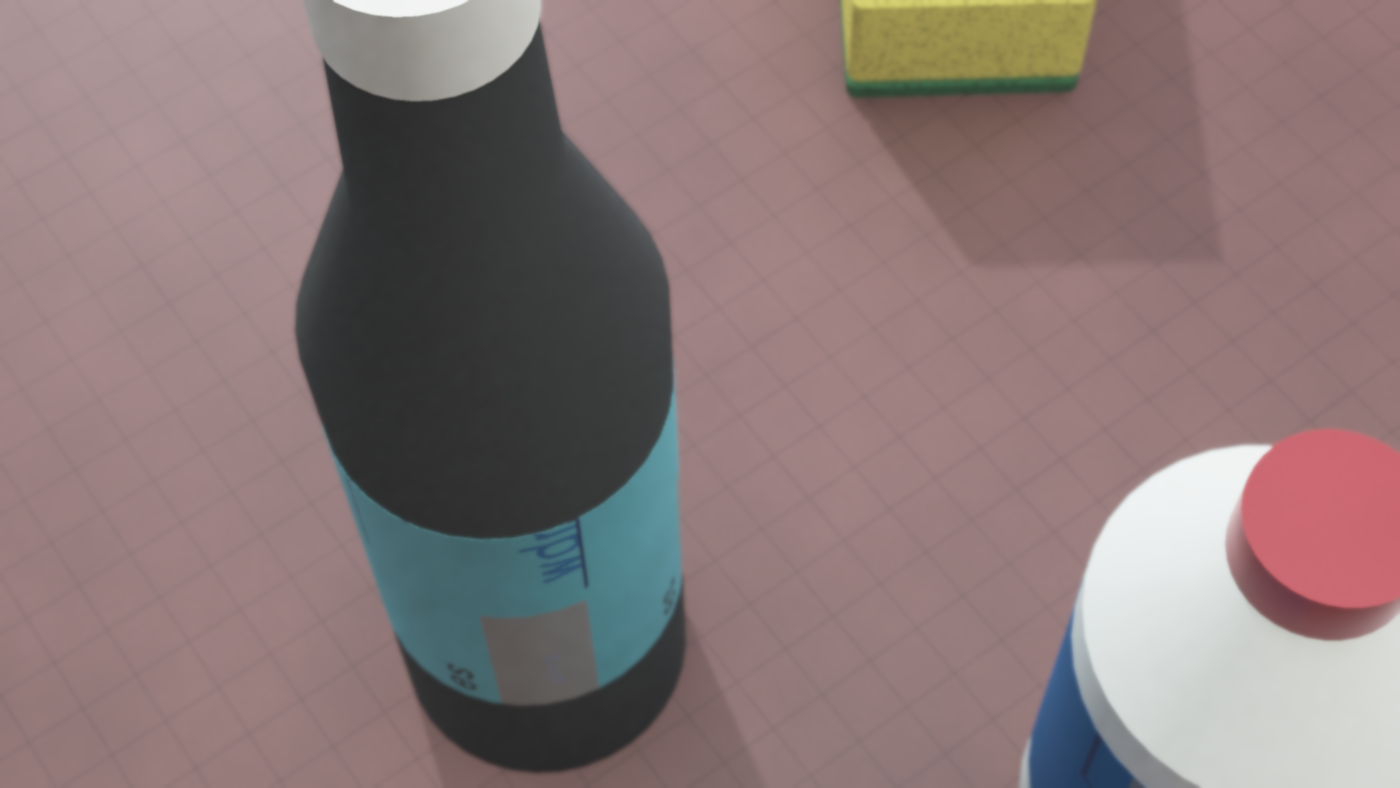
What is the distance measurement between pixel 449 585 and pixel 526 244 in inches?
3.39

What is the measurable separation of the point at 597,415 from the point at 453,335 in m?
0.030

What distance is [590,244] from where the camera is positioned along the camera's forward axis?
12.87 inches

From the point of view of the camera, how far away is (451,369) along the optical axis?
326mm

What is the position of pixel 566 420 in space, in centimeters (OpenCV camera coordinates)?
(-2.0, 0.4, 33.8)

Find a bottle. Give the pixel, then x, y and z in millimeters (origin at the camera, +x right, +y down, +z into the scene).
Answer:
(495, 385), at (-30, -1, 329)

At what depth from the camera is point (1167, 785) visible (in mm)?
369

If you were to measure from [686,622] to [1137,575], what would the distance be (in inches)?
5.27

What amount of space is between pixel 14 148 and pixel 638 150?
0.151 m

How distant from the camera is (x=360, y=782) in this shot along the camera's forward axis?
0.461 metres

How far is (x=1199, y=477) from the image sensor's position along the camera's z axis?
378mm

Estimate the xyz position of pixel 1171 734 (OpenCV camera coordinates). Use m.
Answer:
(0.076, 0.055, 0.361)

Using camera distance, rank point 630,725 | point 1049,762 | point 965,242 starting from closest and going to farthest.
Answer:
point 1049,762
point 630,725
point 965,242

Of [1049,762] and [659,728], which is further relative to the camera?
[659,728]

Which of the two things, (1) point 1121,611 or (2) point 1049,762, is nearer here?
(1) point 1121,611

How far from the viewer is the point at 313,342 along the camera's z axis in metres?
0.343

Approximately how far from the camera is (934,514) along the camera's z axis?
489mm

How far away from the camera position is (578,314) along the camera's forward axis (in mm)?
329
